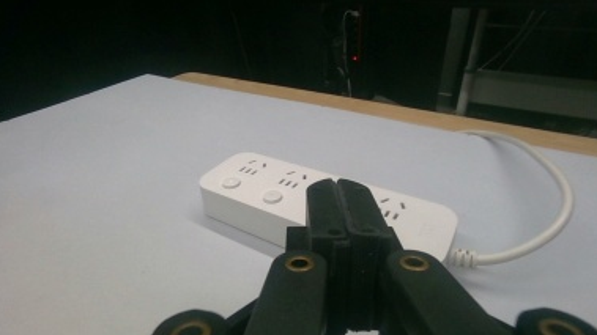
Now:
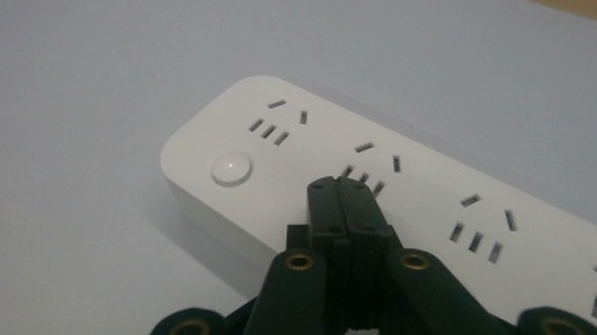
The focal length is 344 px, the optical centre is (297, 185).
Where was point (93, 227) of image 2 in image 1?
[160, 223]
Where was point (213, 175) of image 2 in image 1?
[222, 184]
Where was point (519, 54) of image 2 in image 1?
[384, 142]
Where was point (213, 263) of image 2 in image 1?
[221, 231]
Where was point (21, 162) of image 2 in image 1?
[119, 202]
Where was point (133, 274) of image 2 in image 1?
[181, 238]
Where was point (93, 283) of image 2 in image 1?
[162, 242]
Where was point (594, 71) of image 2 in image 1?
[422, 147]
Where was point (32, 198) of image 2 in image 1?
[127, 215]
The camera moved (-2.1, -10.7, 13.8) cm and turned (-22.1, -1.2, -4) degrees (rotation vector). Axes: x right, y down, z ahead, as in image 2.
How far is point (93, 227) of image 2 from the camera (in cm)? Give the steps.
Match in image 1: (160, 223)
Lens distortion: small
Without the rotation = (160, 223) rotated by (22.1, 1.2, 4) degrees = (166, 78)
Shift in y = 78 − 227 = -149 px
Pixels from centre = 78 − 185 = -107 px
Depth = (focal length × move down − pixels from centre × move ahead) ÷ shift = (344 × (-10.7) − (-107) × 13.8) ÷ (-149) = (-3680.8 − (-1476.6)) ÷ (-149) = -2204.2 ÷ (-149) = 14.8 cm
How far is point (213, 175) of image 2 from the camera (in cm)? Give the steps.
Match in image 1: (222, 184)
Lens distortion: small
Without the rotation = (222, 184) rotated by (22.1, 1.2, 4) degrees = (229, 39)
Shift in y = 39 − 175 = -136 px
Pixels from centre = 39 − 185 = -146 px
Depth = (focal length × move down − pixels from centre × move ahead) ÷ shift = (344 × (-10.7) − (-146) × 13.8) ÷ (-136) = (-3680.8 − (-2014.8)) ÷ (-136) = -1666 ÷ (-136) = 12.2 cm
